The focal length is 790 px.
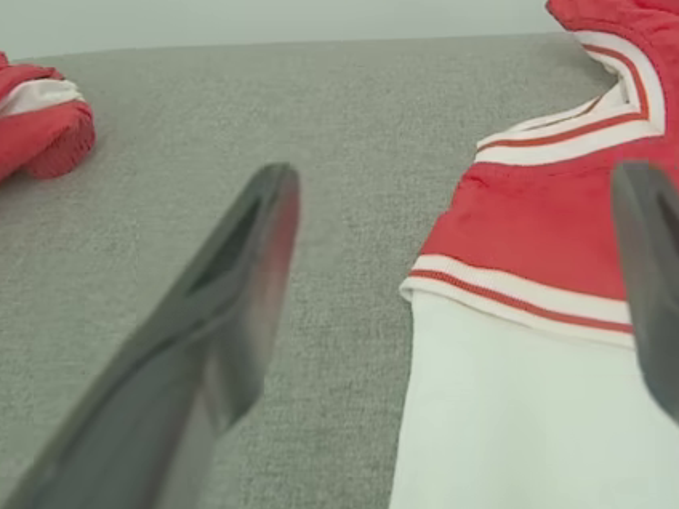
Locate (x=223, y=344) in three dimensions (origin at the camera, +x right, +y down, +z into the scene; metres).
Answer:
(-0.012, 0.009, 0.085)

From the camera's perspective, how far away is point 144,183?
34.8 cm

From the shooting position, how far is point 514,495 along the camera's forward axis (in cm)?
20.6

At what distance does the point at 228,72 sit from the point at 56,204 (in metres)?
0.134

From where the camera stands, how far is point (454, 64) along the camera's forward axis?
407 millimetres

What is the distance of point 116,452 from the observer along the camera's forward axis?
7.2cm

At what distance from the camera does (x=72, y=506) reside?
0.068 m

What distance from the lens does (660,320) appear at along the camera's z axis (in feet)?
0.290

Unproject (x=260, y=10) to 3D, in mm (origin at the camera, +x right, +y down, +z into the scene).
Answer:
(-64, -198, 625)

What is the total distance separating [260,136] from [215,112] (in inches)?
1.59

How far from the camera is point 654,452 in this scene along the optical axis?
201 millimetres

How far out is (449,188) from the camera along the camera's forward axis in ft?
1.016

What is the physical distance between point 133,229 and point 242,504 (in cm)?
13.8

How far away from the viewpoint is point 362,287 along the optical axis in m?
0.273

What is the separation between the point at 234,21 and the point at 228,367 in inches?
23.15

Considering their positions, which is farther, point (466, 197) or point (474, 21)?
point (474, 21)

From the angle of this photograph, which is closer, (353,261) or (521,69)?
(353,261)

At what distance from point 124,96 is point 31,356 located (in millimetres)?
194

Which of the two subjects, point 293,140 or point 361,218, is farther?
point 293,140

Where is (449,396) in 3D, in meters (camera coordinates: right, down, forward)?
(0.032, 0.041, 0.230)

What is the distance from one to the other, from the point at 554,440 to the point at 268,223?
144mm

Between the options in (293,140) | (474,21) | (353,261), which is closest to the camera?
(353,261)

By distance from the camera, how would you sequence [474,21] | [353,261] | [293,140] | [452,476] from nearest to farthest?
[452,476]
[353,261]
[293,140]
[474,21]
